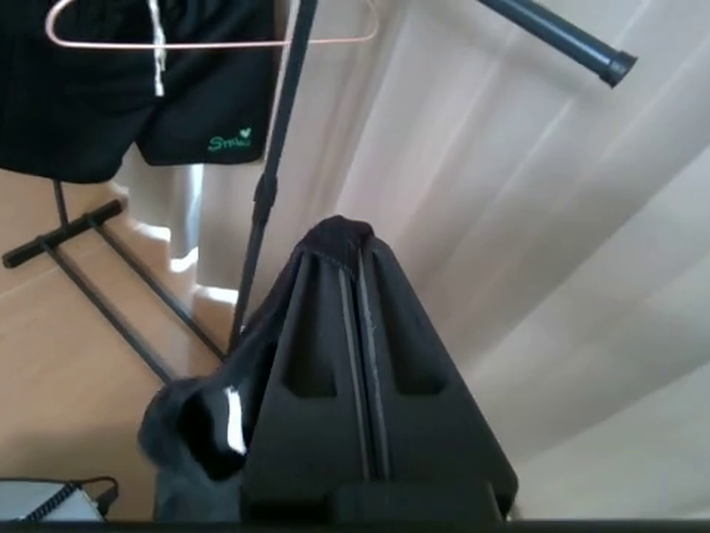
1. How far is the spot at pixel [502, 153] from me, looking through this camera? A rough figure will do.
~0.68 m.
2. Which lies at the greater depth: the spot at pixel [89, 307] or the spot at pixel [630, 347]?
The spot at pixel [89, 307].
3. Distance to the spot at pixel [548, 505] exceeds distance to the spot at pixel [530, 102] by how much? A rough figure will do.
~0.39 m.
4. In this image, is the spot at pixel [11, 366] over 0.6 m away from the camera?
Yep.
5. What's the camera depth reading for the spot at pixel [335, 171]? A rough figure will do.
~0.92 m.
6. dist the spot at pixel [530, 102] to the spot at pixel [502, 153]? A rough figure will do.
~0.08 m.
